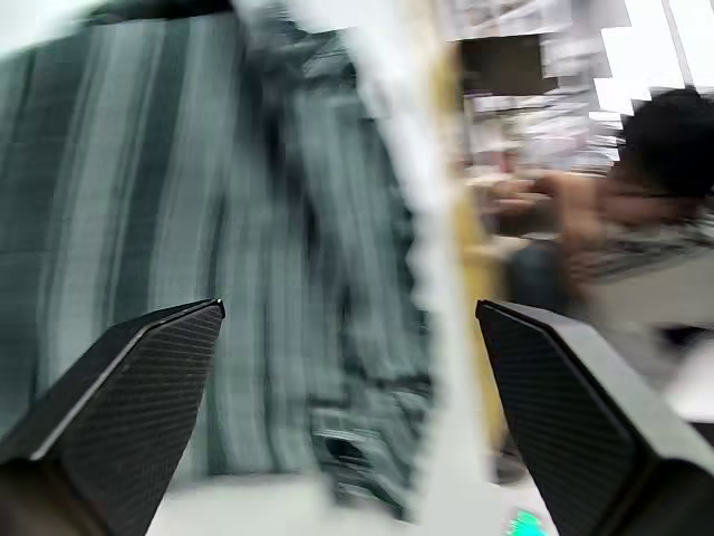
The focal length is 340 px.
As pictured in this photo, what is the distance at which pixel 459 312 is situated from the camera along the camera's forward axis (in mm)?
485

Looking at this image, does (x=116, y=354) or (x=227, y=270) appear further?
(x=227, y=270)

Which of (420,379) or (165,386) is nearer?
(165,386)

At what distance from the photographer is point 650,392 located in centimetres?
5.5

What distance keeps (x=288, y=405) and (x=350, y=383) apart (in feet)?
0.20

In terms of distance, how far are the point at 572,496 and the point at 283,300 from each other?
0.17 meters

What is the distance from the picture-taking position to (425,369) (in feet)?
1.17

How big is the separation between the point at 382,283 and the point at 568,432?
248 mm

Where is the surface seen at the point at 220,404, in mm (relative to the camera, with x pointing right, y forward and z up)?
(-66, 167, -57)

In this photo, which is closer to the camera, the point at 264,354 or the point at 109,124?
the point at 109,124

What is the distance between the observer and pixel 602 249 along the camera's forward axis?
2.594 ft

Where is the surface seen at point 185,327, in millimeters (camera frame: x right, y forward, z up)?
(-40, 80, -9)

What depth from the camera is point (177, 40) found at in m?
0.17

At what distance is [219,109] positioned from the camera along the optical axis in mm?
186

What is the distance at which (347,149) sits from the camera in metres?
0.28

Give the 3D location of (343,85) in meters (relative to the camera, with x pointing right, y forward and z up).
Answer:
(-0.010, 0.288, 0.172)

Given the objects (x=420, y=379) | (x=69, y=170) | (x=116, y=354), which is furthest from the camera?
(x=420, y=379)

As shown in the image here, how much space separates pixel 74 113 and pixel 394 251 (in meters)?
0.26

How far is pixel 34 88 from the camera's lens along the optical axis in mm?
123

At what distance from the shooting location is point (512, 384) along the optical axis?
83 millimetres

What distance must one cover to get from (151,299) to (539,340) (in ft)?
0.47

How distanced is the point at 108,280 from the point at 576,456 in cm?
15.7

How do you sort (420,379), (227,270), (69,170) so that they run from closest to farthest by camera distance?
(69,170) < (227,270) < (420,379)
